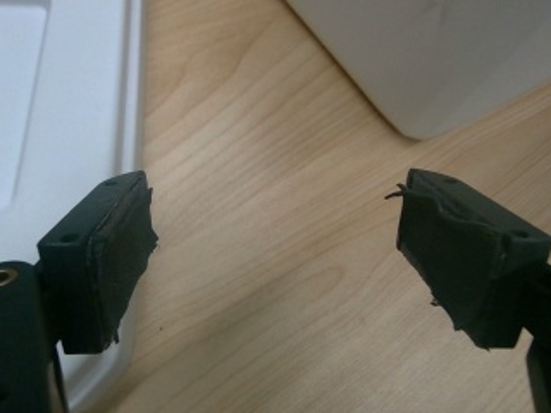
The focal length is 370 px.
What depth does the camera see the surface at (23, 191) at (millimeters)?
125 mm
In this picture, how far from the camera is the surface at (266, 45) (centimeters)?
20.4 cm
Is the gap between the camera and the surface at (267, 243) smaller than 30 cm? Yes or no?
yes
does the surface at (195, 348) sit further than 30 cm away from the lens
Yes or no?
no
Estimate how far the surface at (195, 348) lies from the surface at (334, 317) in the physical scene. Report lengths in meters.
0.056 m
